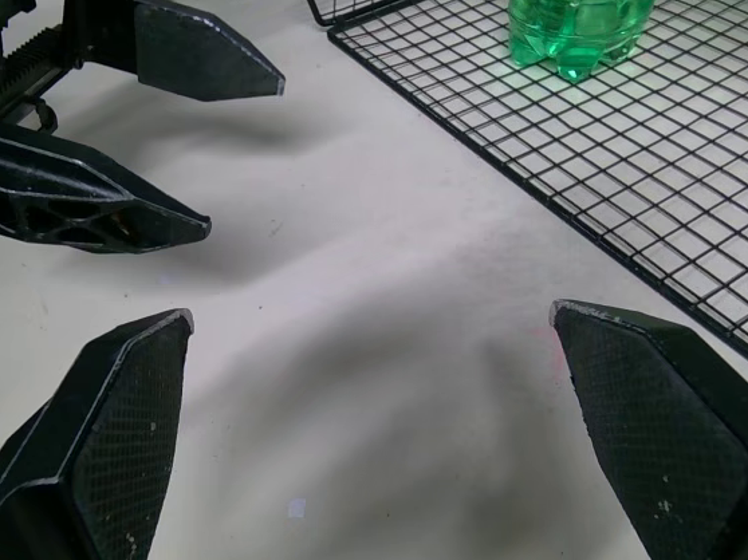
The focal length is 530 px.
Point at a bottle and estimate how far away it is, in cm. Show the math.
Location: (582, 24)
Edge pixels: (510, 32), (641, 32)
Size in pixels = 641 - 510 = 131 px
True size ≈ 5.6 cm
Depth = focal length * true size / size in pixels = 530 * 5.6 / 131 = 22.7 cm
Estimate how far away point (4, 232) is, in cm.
11.5
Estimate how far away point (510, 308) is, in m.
0.17
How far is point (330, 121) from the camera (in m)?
0.23
